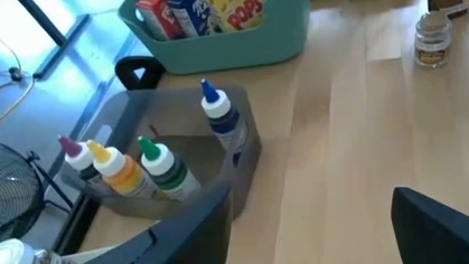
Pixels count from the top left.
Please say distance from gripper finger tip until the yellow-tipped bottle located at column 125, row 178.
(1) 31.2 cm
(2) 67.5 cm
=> (1) 31.2 cm
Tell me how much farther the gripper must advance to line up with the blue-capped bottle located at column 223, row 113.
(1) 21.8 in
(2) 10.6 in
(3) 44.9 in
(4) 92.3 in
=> (2) 10.6 in
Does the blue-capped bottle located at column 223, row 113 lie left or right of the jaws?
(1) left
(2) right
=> (1) left
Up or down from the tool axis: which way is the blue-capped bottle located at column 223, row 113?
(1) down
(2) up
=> (1) down
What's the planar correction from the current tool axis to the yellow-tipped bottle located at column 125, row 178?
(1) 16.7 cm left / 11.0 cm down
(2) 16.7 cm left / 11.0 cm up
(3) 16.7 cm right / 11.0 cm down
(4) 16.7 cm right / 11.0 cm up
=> (1) 16.7 cm left / 11.0 cm down
